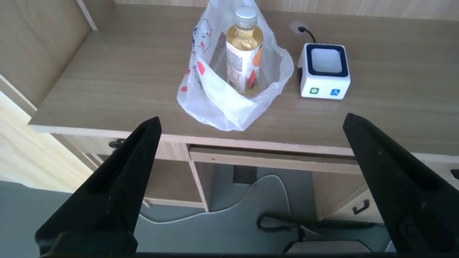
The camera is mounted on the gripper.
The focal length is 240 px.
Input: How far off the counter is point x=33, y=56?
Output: 2.2 in
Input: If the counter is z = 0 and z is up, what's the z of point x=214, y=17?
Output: 4.8 in
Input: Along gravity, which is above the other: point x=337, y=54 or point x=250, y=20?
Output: Point x=250, y=20
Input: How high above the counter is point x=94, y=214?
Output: 12.6 in
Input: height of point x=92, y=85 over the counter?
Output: 0.0 in
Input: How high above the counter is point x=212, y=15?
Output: 5.0 in
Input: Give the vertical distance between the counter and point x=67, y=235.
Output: 12.8 in
